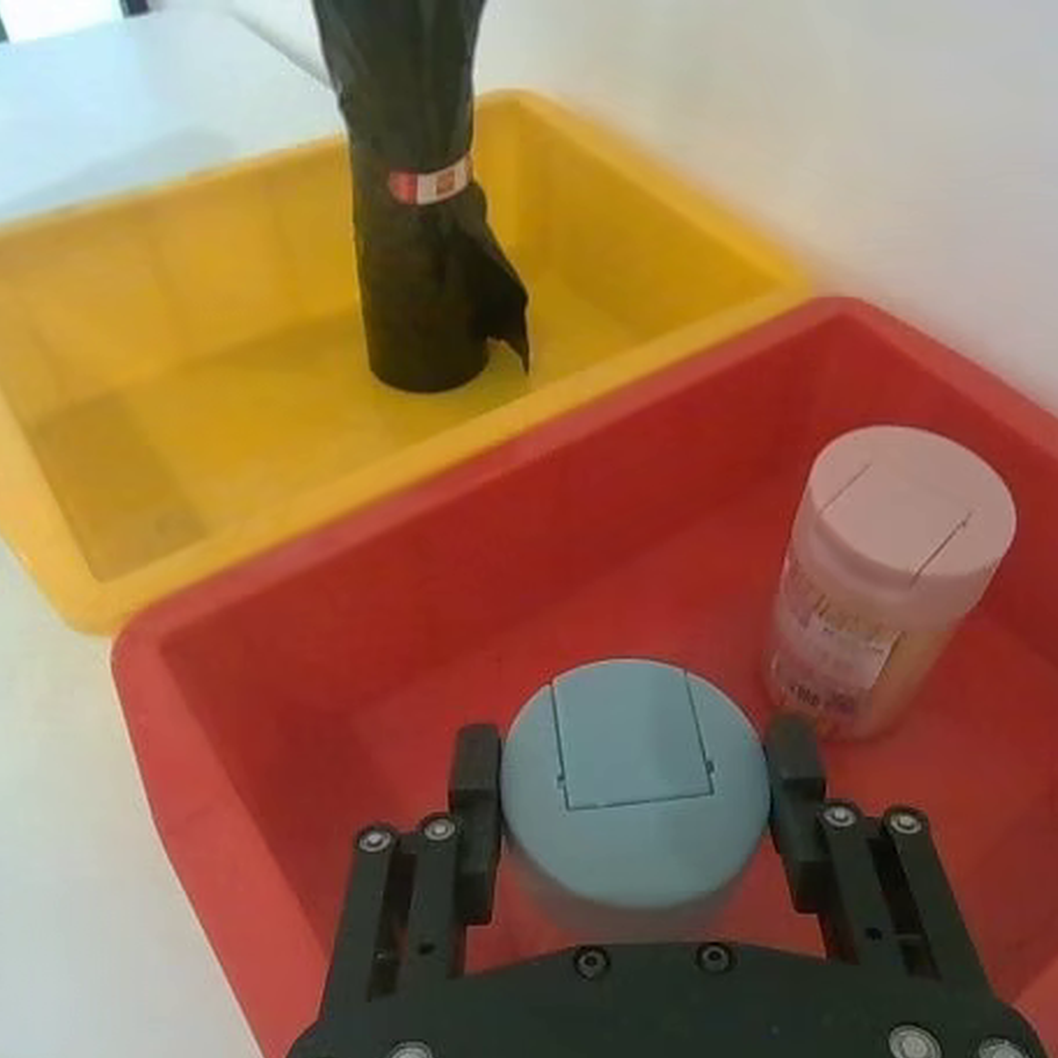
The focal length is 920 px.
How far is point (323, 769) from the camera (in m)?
0.251
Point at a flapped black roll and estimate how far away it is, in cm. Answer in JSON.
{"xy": [421, 233], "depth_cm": 29.9}
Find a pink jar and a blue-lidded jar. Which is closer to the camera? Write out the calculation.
Pink jar: pixel (885, 583), depth: about 20.9 cm
Blue-lidded jar: pixel (622, 743), depth: about 17.3 cm
Depths: 17.3 < 20.9
Closer to the camera: blue-lidded jar
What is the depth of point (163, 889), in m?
0.234
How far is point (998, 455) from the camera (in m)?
0.266
